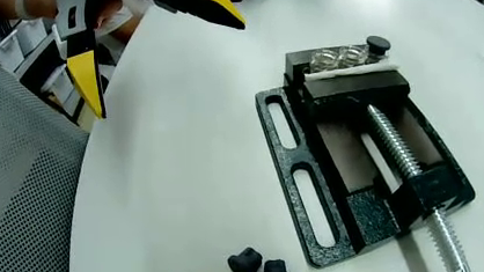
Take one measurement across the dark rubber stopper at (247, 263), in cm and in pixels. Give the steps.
Physical size ≈ 1.8 cm
Edge pixels: (228, 263), (261, 263)
Size in pixels = 261 - 228 = 33 px
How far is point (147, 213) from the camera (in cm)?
15.8
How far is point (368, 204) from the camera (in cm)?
12.8
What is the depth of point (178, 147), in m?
0.191
